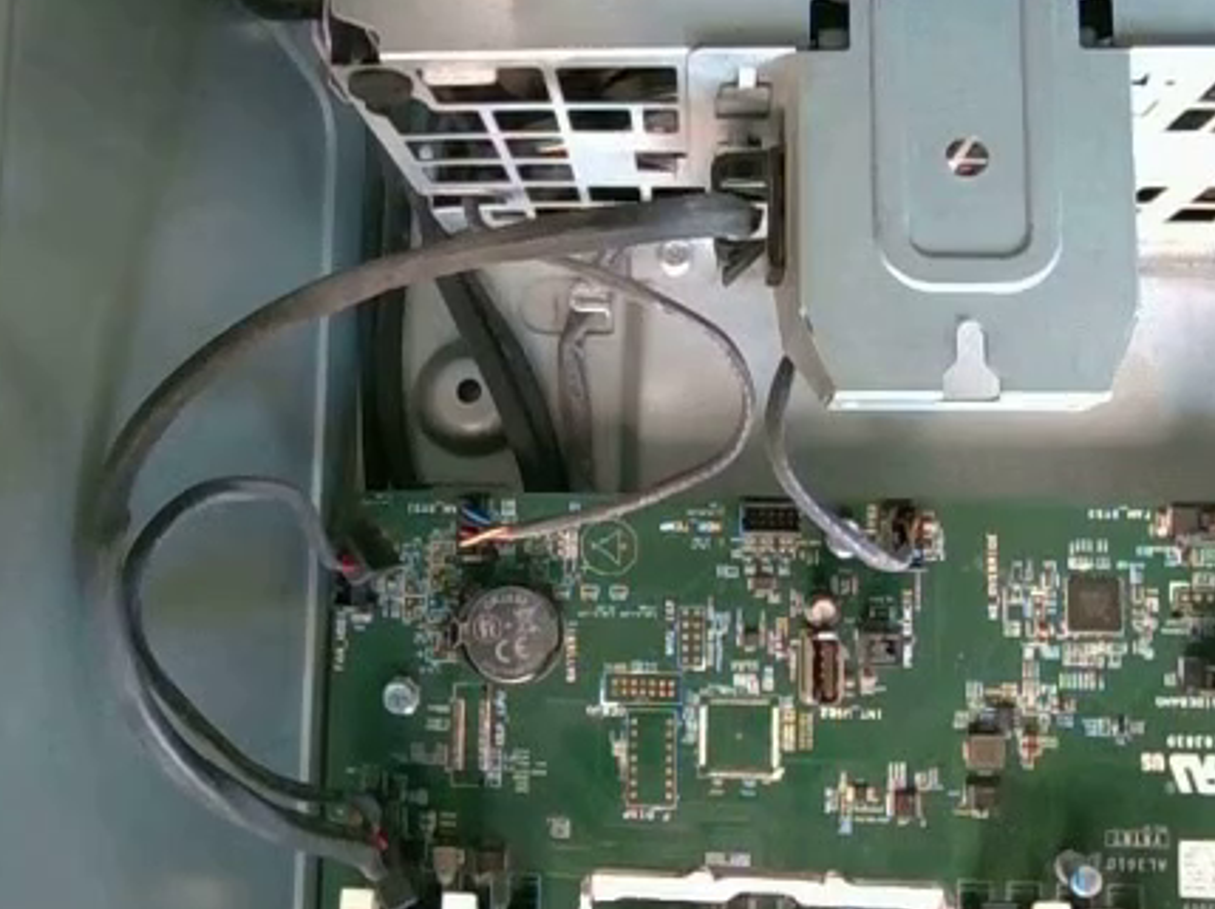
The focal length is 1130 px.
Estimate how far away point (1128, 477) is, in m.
0.252
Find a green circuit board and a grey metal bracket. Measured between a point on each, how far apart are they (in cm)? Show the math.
Green circuit board: at (1097, 686), depth ≈ 23.4 cm
Grey metal bracket: at (964, 213), depth ≈ 16.3 cm
Offset in the image plane ≈ 9.7 cm
Depth offset = 23.4 - 16.3 = 7.1 cm
Straight-line distance = √(offset in the image plane² + depth offset²) = √(9.7² + 7.1²) = 12.0 cm
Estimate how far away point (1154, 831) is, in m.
0.230
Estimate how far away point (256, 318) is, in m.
0.157
